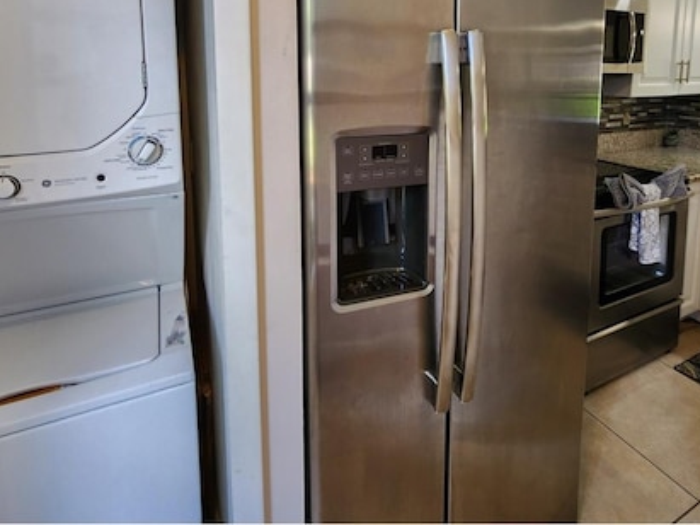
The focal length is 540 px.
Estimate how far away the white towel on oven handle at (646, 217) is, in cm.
232.2
